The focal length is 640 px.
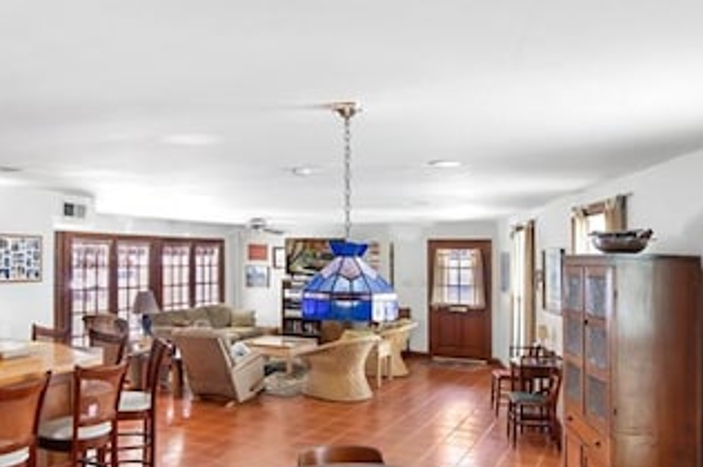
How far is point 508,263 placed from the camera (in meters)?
9.56

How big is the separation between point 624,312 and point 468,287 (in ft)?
25.2

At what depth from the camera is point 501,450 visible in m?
5.57

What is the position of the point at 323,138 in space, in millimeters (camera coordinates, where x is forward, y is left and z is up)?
(3693, 176, 512)

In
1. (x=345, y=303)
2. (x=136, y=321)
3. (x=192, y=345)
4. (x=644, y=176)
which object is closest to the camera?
(x=345, y=303)

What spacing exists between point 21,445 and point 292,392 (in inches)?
203

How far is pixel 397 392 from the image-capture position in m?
8.10

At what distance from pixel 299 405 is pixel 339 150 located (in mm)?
3970

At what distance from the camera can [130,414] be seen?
3877 mm

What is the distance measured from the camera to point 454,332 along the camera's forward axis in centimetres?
1091

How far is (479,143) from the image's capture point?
3.88 metres

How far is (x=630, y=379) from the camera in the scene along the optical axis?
10.7 feet

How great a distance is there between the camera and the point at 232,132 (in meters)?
3.47

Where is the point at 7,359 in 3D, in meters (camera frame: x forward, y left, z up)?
(3.73, 2.17, -0.79)

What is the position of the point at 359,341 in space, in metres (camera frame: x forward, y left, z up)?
(7.31, -0.06, -1.26)

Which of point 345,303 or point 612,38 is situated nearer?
point 612,38

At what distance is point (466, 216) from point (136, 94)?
24.4ft

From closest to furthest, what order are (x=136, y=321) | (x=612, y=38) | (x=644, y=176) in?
1. (x=612, y=38)
2. (x=644, y=176)
3. (x=136, y=321)

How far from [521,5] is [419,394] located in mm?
6651

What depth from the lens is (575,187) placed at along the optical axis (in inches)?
237

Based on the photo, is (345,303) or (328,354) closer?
(345,303)

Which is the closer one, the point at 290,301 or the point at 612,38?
the point at 612,38

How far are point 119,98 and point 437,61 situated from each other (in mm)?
1358
